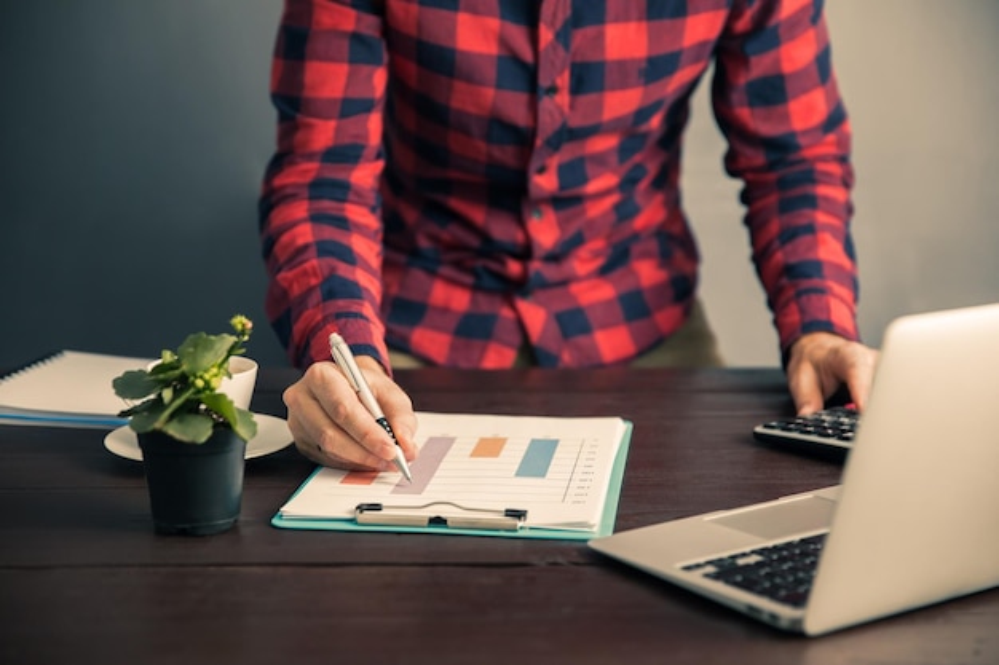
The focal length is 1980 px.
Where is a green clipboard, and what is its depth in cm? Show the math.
Position in the image: (495, 533)
Edges: (272, 523), (619, 498)
Size in the image = √((619 − 272)² + (523 − 498)²) = 348 px
Physical size ≈ 24.9 cm
Distance = focal length × physical size ÷ size in the image = 1980 × 24.9 ÷ 348 = 141.7 cm
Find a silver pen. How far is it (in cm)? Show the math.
Position in the image: (364, 393)
Edges: (331, 334), (412, 479)
Size in the image = √((412 − 331)² + (479 − 334)²) = 166 px
Physical size ≈ 12.8 cm
Distance = focal length × physical size ÷ size in the image = 1980 × 12.8 ÷ 166 = 152.7 cm
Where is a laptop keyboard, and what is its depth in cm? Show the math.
Position in the image: (769, 570)
Edges: (685, 570), (816, 566)
Size in the image = √((816 − 685)² + (570 − 566)²) = 131 px
Physical size ≈ 8.2 cm
Distance = focal length × physical size ÷ size in the image = 1980 × 8.2 ÷ 131 = 123.9 cm
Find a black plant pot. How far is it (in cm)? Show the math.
Position in the image: (193, 482)
Edges: (153, 432), (229, 528)
Size in the image = √((229 − 153)² + (528 − 432)²) = 122 px
Physical size ≈ 8.2 cm
Distance = focal length × physical size ÷ size in the image = 1980 × 8.2 ÷ 122 = 133.1 cm
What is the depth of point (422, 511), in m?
1.371
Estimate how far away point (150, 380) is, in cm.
132.1
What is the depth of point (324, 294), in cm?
180.1
